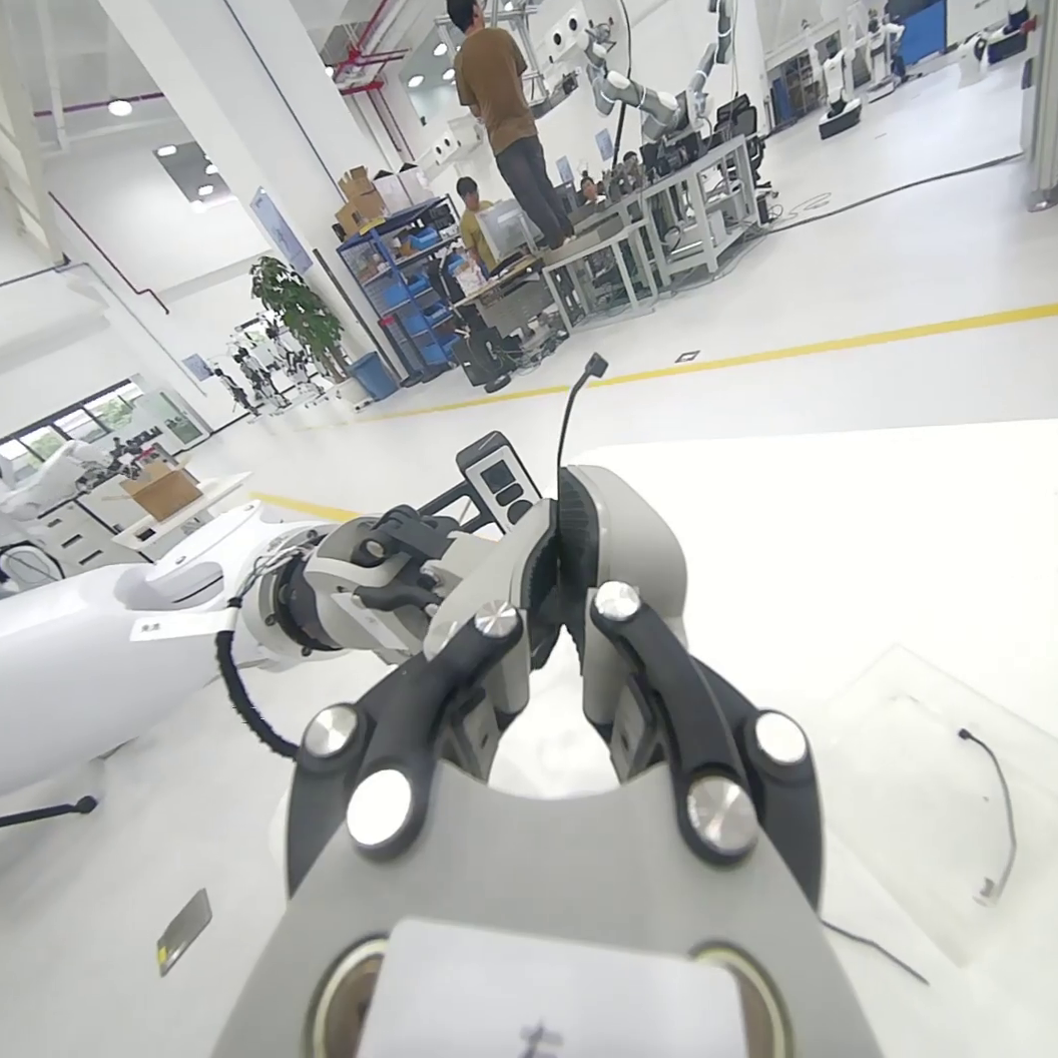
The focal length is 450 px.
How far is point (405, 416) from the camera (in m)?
4.52
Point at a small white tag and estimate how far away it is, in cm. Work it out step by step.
Position in the image: (457, 990)
Edges: (376, 988), (736, 988)
Apparent size = 736 - 376 = 360 px
True size ≈ 3.6 cm
Depth = focal length × true size / apparent size = 450 × 3.6 / 360 = 4.5 cm
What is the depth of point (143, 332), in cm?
554.6
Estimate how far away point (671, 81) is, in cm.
404.8
